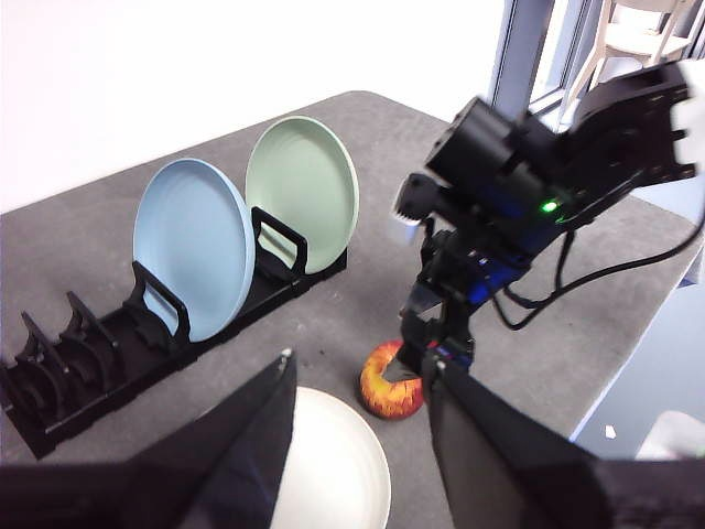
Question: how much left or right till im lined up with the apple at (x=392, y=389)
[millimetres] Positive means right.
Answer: 31

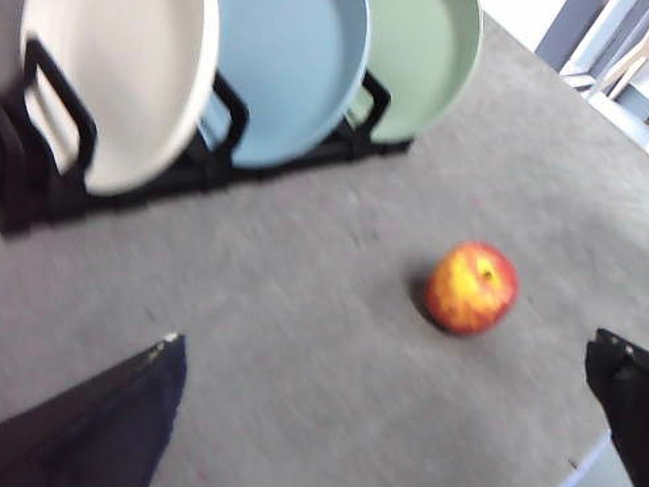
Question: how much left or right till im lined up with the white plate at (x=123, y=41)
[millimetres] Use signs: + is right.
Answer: -197

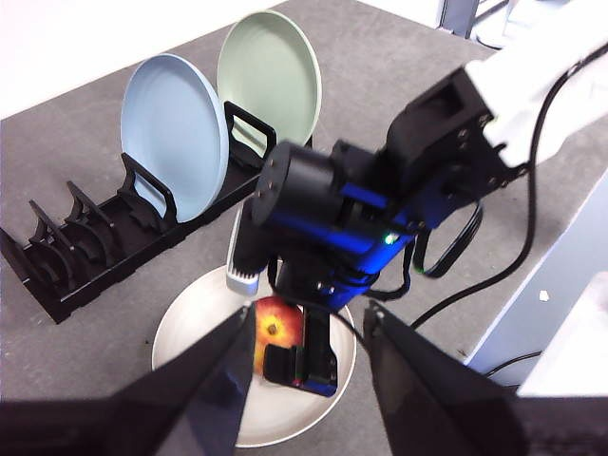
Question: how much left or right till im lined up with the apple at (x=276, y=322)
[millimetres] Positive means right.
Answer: -33

